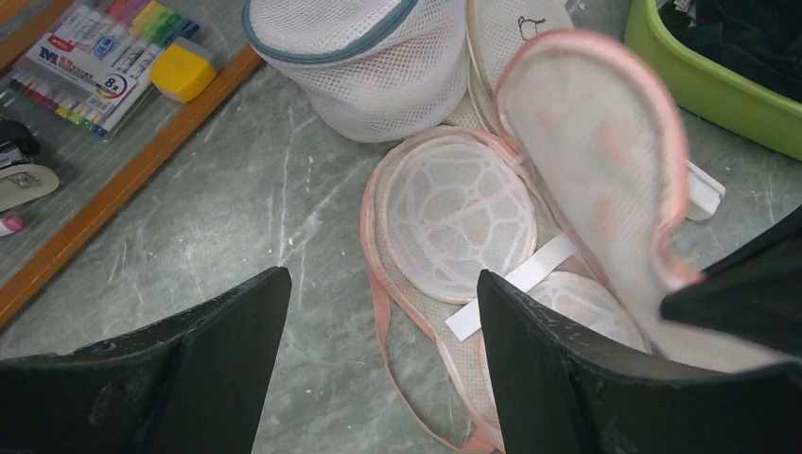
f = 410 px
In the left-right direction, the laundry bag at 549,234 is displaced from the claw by 14.7 cm to the right.
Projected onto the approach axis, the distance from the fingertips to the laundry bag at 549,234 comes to 16.2 cm.
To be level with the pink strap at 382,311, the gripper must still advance 8.9 cm.
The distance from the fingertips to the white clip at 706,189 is 40.5 cm.
